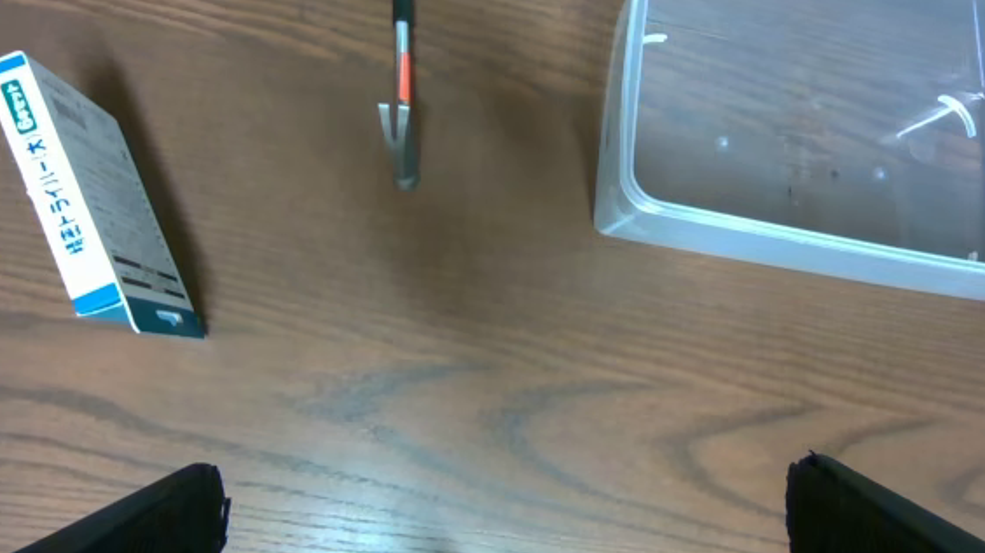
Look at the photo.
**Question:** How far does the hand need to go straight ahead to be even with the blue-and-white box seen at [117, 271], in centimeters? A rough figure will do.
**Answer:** 17 centimeters

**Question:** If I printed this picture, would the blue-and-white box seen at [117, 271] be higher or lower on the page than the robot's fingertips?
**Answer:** Higher

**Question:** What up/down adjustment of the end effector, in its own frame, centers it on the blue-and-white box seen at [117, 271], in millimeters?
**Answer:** Down by 38 millimeters

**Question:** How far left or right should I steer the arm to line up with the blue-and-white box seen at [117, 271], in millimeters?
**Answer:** Left by 182 millimeters

